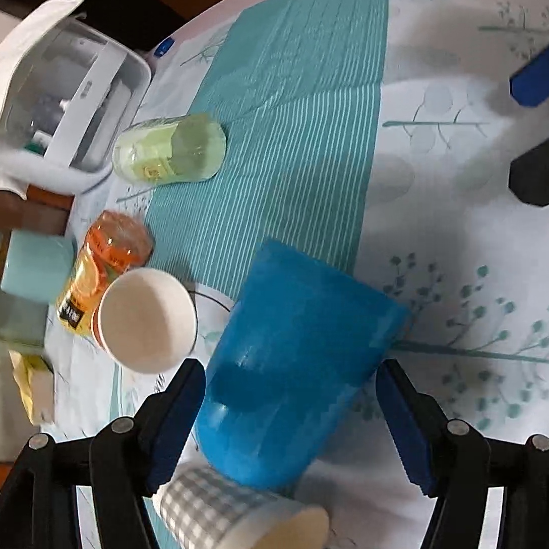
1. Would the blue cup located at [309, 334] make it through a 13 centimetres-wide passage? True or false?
true
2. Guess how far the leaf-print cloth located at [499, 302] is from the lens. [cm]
11.5 centimetres
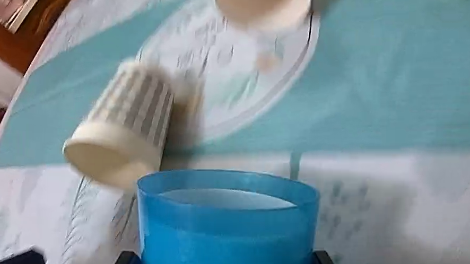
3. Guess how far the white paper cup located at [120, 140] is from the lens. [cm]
19.1 centimetres
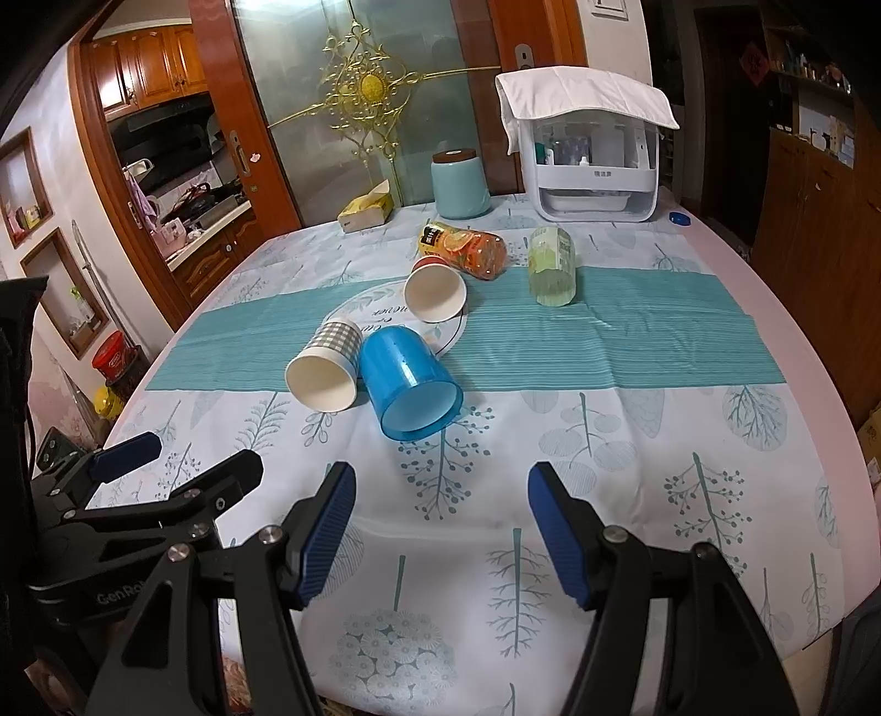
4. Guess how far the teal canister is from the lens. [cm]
54.4 centimetres
